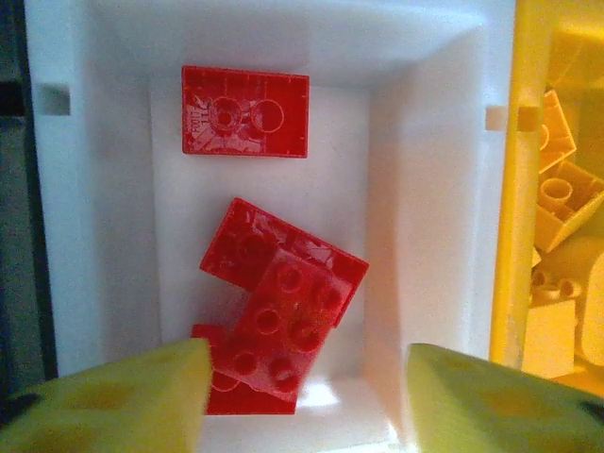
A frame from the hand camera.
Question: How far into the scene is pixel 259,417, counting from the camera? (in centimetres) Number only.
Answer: 16.0

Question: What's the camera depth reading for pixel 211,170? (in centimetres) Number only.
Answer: 16.1

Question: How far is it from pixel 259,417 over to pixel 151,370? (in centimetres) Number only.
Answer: 10.4

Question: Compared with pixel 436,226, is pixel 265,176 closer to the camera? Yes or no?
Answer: no

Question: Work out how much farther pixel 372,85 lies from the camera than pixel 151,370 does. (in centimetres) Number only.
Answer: 8.9

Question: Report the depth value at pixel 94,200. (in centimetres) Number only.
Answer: 8.9

